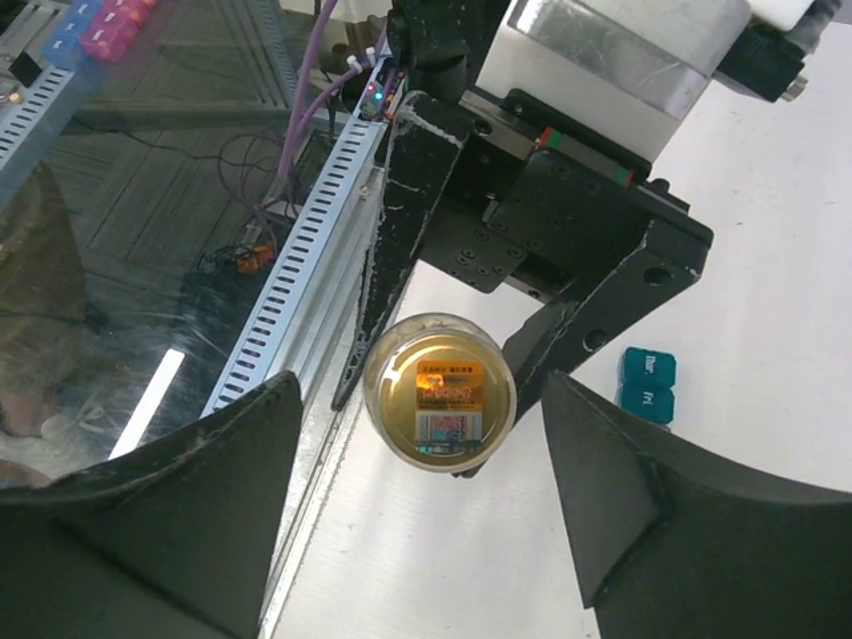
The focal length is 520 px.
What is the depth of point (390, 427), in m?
0.142
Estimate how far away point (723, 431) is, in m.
0.409
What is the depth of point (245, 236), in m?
0.504
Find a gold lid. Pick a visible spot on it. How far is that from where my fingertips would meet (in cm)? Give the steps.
Where the fingertips would meet: at (423, 384), depth ≈ 14.9 cm
Gold lid: at (445, 389), depth ≈ 14.0 cm
Ahead = object depth - fingertip depth = 14.0 - 14.9 = -0.9 cm
Right of the fingertips ≈ 0.6 cm
Down from the fingertips ≈ 0.0 cm
Straight-line distance = √(ahead² + right² + down²) = √((-0.9)² + 0.6² + 0.0²) = 1.1 cm
